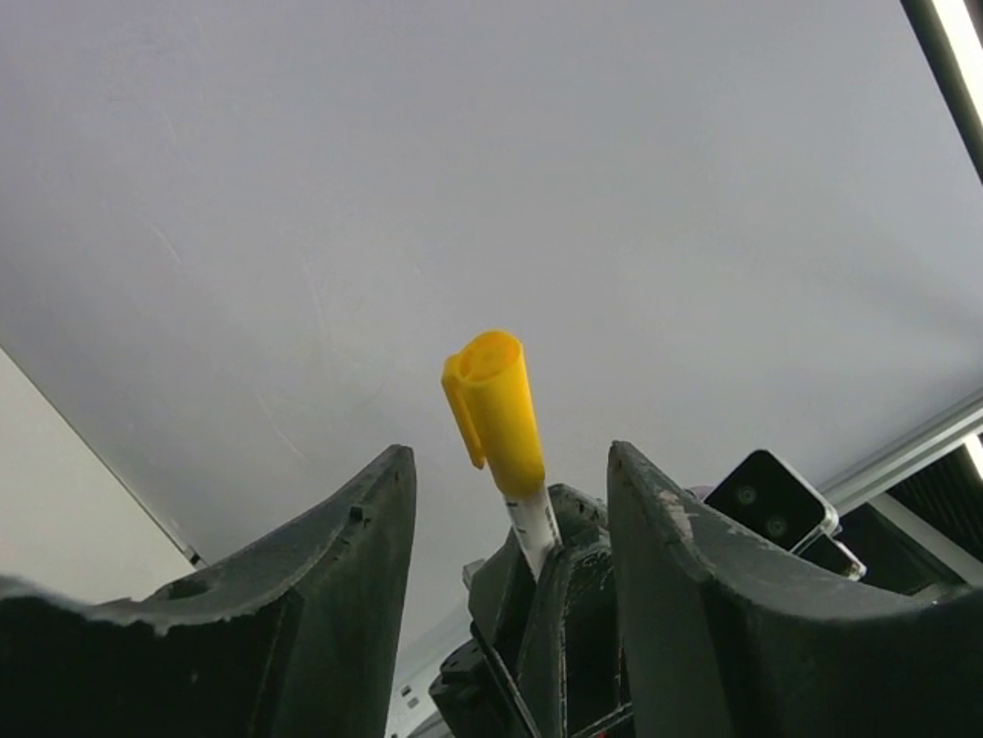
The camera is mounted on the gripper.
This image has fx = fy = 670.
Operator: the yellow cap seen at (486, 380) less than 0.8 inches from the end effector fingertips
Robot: No.
